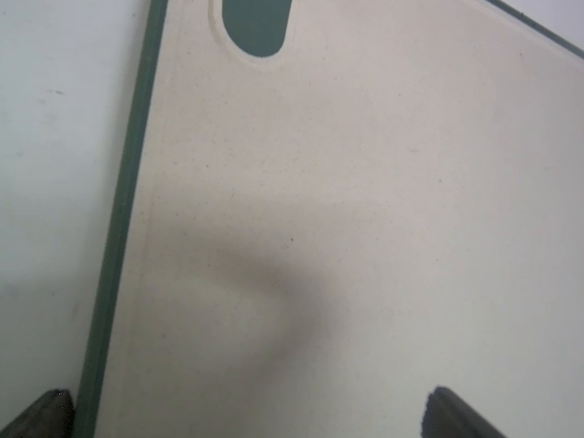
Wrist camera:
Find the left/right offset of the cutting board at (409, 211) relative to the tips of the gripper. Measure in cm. Right: 6.3 centimeters
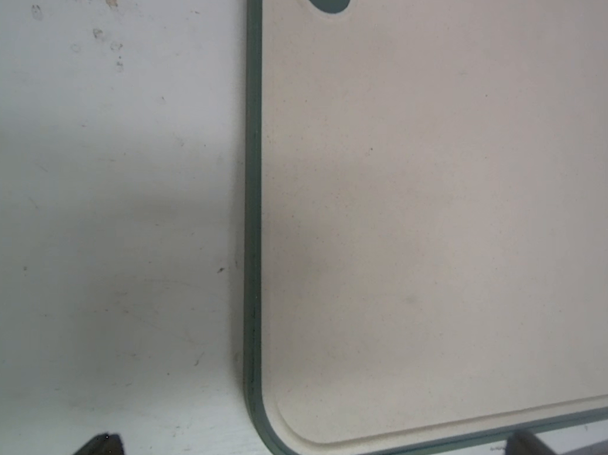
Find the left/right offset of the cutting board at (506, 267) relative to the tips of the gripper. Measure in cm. Right: 10.4 centimeters
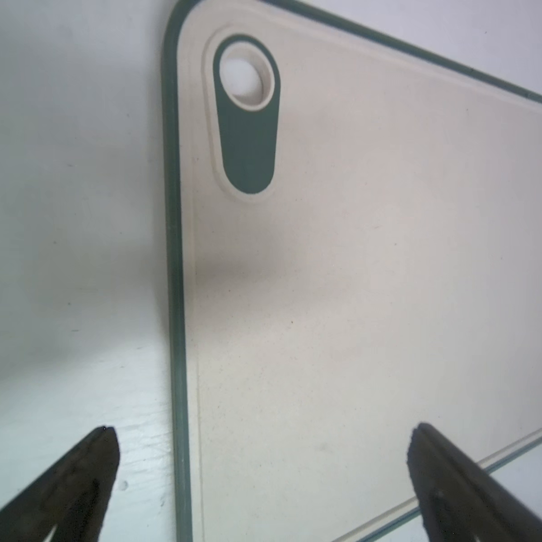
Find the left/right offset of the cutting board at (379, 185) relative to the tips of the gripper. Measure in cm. Right: 6.7 centimeters
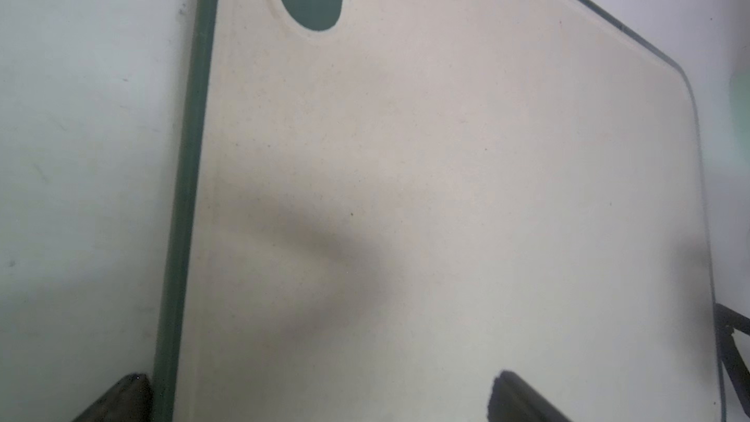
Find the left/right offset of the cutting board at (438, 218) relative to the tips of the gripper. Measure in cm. Right: 4.7 centimeters
